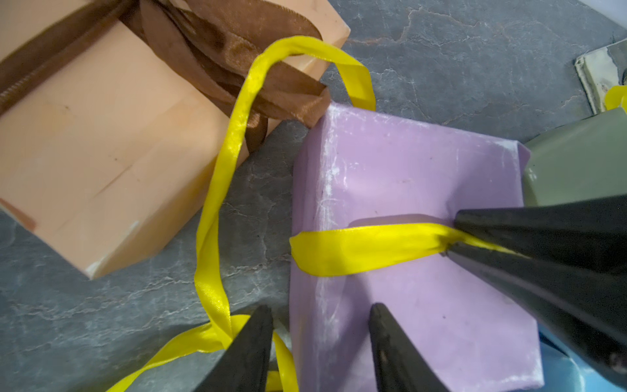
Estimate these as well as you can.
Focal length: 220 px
**Depth reading at the tan-orange box at pixel (102, 152)? Use centimetres. Number only.**
8.7

**What's the distance from my viewpoint to the yellow ribbon at pixel (356, 249)? Use centimetres. Number only.**
9.1

**What's the range from the camera to the surface at (428, 195)? Use centimetres. Number only.**
10.9

**Work out how far the surface at (428, 195) is from the tan-orange box at pixel (102, 152). Use centimetres. Number only.**
14.3

